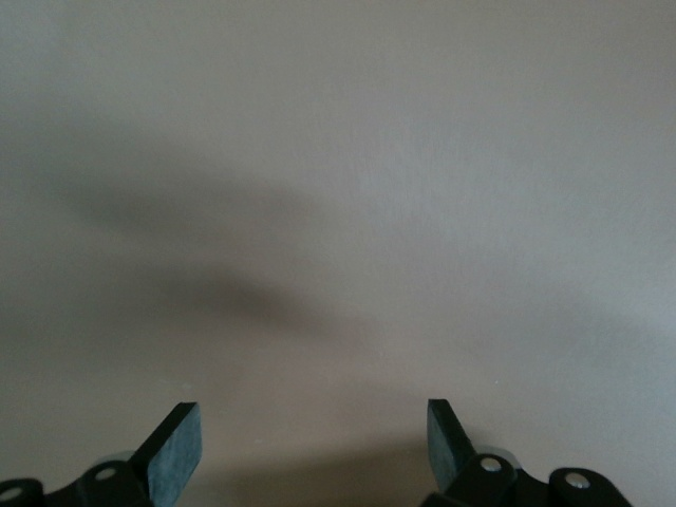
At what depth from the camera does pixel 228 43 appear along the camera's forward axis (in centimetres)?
23.8

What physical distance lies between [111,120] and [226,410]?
0.657ft

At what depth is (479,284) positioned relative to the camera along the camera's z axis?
0.920 feet

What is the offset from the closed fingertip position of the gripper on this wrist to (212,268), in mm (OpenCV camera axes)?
(-72, -55, 99)

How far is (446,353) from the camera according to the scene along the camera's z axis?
0.947ft

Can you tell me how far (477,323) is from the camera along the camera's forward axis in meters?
0.286

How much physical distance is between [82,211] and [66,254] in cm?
2.9

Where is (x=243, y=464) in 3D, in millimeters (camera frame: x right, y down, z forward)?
(-70, 148, 293)

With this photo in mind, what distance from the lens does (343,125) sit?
0.252 metres

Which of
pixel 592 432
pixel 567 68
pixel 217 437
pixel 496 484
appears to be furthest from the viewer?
pixel 592 432

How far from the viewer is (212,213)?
0.841 feet

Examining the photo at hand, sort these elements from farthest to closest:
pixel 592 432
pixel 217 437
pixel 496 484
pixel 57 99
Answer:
pixel 592 432, pixel 217 437, pixel 57 99, pixel 496 484

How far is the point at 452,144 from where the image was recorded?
260 mm

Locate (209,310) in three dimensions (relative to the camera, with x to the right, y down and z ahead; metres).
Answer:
(-0.086, 0.034, 0.268)

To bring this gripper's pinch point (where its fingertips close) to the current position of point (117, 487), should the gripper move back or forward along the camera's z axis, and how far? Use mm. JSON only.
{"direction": "back", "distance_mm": 65}

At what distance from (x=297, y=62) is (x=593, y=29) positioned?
7.30 inches

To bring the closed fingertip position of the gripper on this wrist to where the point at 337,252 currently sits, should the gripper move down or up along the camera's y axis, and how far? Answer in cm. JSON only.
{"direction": "up", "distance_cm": 6.6}

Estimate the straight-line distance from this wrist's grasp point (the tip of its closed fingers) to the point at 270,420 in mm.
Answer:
140

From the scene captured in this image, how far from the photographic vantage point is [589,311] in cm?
29.2

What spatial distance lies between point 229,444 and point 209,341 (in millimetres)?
78

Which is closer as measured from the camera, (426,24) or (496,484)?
(496,484)

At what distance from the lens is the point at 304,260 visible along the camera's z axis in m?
0.267

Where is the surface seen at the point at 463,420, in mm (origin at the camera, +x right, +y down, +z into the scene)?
(90, 120, 301)

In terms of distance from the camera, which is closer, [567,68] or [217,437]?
[567,68]

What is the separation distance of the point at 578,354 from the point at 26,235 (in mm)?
380

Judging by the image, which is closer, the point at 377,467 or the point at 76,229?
the point at 76,229

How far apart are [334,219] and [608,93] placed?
0.195 meters
